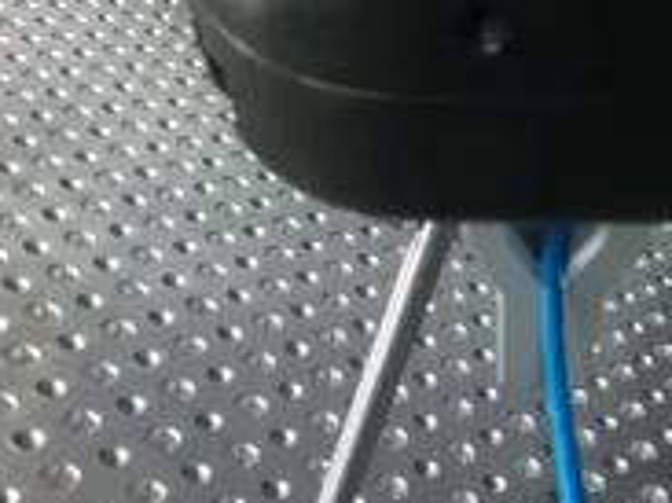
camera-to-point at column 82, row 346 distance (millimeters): 314
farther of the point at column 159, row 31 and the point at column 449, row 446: point at column 159, row 31
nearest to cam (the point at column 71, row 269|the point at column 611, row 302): point at column 71, row 269
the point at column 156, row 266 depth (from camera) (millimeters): 352
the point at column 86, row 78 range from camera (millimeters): 448
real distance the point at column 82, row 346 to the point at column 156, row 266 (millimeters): 46
